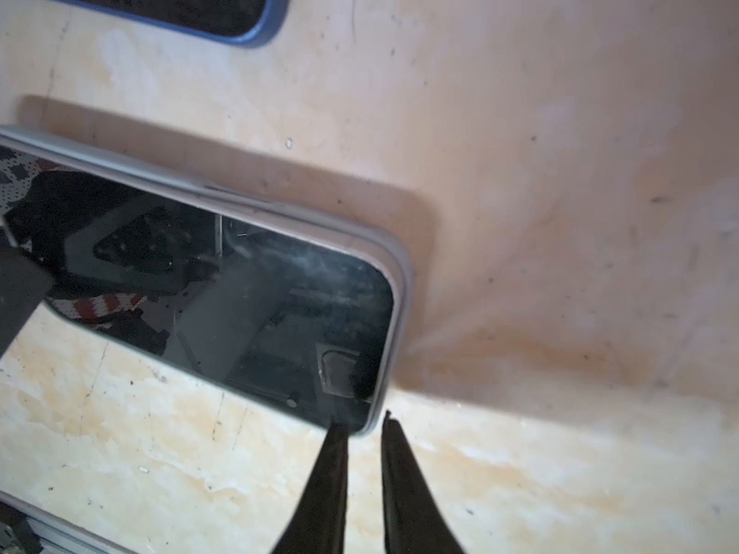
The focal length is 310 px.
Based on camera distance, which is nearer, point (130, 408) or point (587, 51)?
point (587, 51)

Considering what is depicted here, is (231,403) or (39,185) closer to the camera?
(39,185)

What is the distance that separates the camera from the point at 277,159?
8.8cm

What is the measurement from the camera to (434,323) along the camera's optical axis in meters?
0.10

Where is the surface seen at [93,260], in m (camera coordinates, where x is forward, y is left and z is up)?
(0.106, 0.096, 0.005)

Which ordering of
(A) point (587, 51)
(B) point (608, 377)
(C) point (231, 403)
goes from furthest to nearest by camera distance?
(C) point (231, 403) > (B) point (608, 377) > (A) point (587, 51)

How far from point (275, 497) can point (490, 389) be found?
0.12m

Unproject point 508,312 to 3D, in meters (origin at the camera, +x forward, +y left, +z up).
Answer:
(0.088, -0.039, -0.009)

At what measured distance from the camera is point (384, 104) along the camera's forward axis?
2.99 inches

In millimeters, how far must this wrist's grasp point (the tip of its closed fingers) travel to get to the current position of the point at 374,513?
67

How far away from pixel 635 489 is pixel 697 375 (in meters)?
0.04

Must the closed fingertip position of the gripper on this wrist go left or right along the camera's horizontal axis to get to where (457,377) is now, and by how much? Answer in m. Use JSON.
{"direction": "right", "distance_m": 0.031}

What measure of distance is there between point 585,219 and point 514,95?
0.105ft

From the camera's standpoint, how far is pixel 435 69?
70mm

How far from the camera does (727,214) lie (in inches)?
2.65

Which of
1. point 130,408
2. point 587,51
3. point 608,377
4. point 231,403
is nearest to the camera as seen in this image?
point 587,51

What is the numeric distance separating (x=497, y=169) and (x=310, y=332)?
0.07m

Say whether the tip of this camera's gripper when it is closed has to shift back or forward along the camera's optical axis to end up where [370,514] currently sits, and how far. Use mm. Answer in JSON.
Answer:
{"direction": "forward", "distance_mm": 46}

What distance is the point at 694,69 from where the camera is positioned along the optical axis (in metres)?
0.06

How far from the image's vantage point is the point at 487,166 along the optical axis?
7.5 centimetres

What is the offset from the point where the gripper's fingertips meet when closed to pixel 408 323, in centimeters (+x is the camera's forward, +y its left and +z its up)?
(0.3, -1.5, 3.5)

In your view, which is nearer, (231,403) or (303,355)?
(303,355)

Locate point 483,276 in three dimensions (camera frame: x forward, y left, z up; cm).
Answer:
(8.6, -3.1, 0.0)

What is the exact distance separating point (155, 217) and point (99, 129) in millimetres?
40

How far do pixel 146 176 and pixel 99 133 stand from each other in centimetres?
3.2

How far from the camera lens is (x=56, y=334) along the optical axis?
0.507 ft

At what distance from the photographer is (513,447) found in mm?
106
